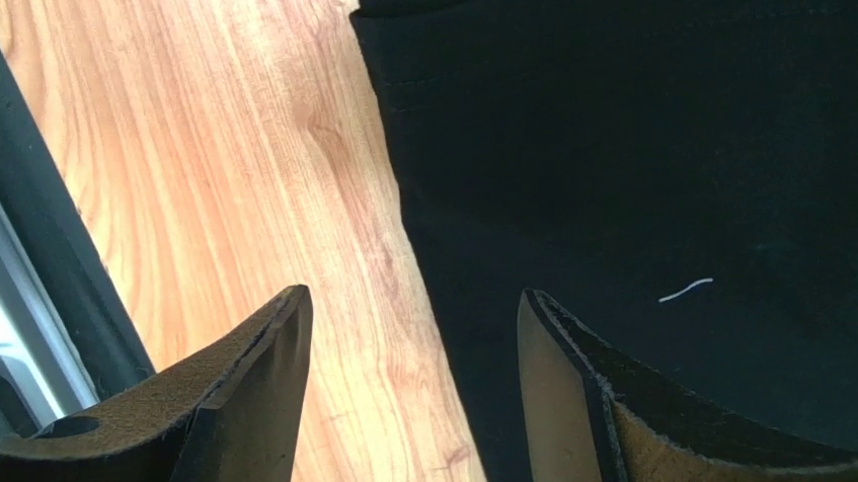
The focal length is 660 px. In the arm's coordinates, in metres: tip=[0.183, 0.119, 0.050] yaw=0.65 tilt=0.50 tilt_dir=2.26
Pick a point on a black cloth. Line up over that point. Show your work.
Black cloth: pixel (716, 81)
Going straight down, the gripper lands at: (419, 234)
Gap right in the image ≈ 0.077 m
Gap up in the image ≈ 0.045 m
Image right, in the arm's axes = (cos(yaw), sin(yaw)) = (cos(0.65), sin(0.65)) = (0.796, 0.605)
Image up, in the arm's axes = (-sin(yaw), cos(yaw)) = (-0.605, 0.796)
Move = gap right × image right + gap up × image up = 0.077 × (0.796, 0.605) + 0.045 × (-0.605, 0.796) = (0.034, 0.082) m
Goal = tip + move = (0.183, 0.119) + (0.034, 0.082) = (0.217, 0.201) m
Length of the move = √(0.034² + 0.082²) = 0.089 m
Lined up before the move (within 0.02 m)? 0.089 ≥ 0.02, so no
